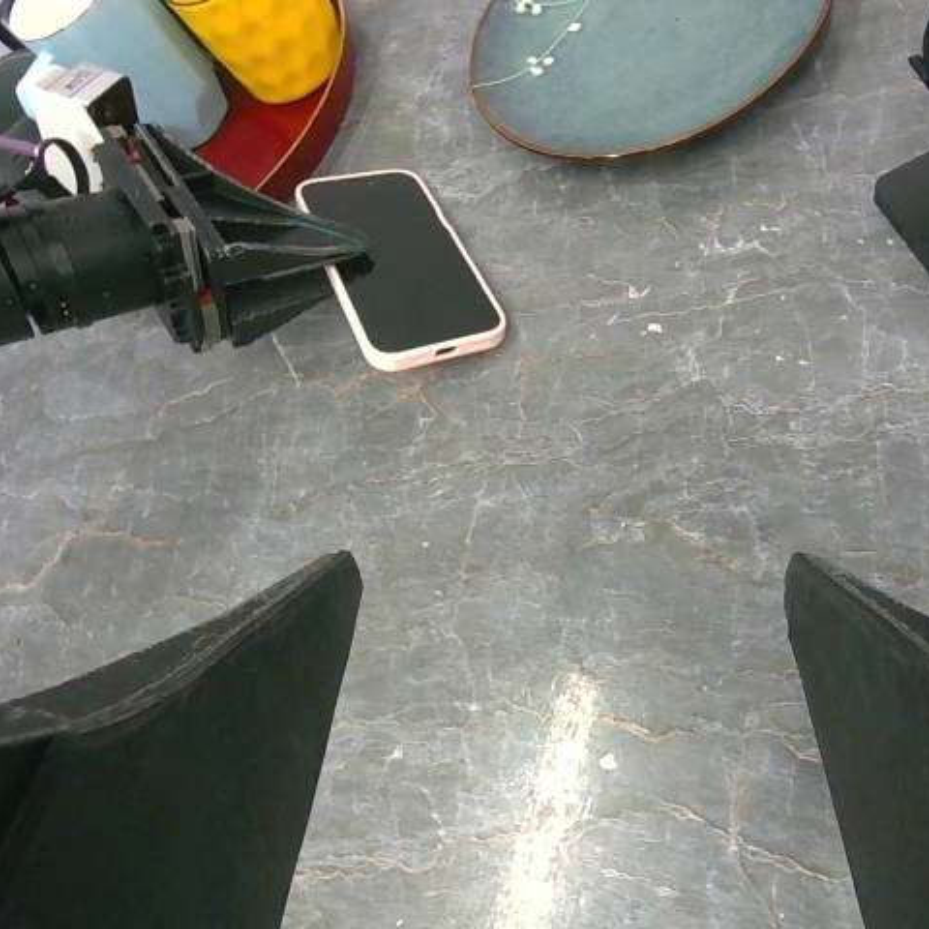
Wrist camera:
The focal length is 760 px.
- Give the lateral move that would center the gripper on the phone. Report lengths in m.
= left 0.086
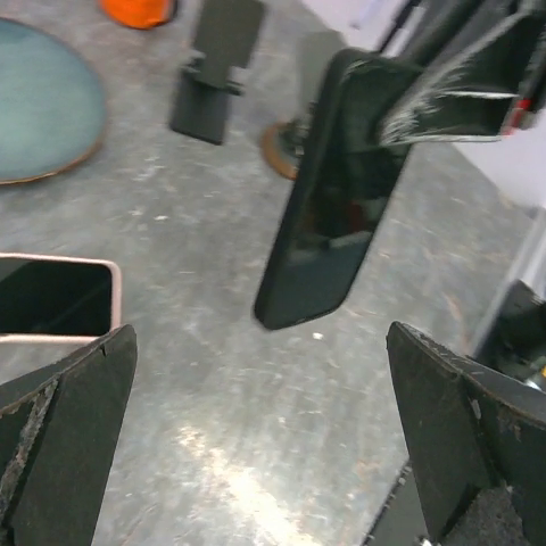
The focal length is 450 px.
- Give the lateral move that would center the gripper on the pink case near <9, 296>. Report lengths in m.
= left 0.206
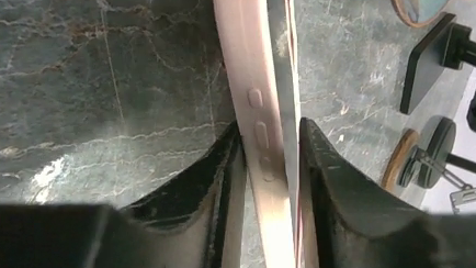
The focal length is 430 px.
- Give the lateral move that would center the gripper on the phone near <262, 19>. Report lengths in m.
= left 0.002
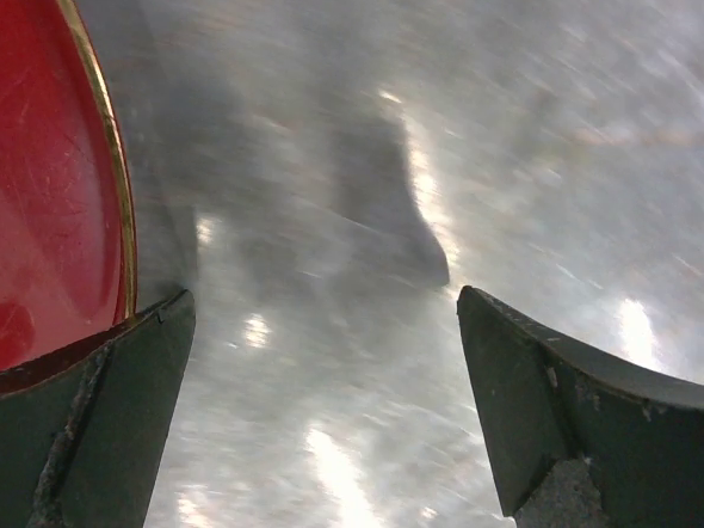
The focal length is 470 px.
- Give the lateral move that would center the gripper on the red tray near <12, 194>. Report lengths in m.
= left 0.086
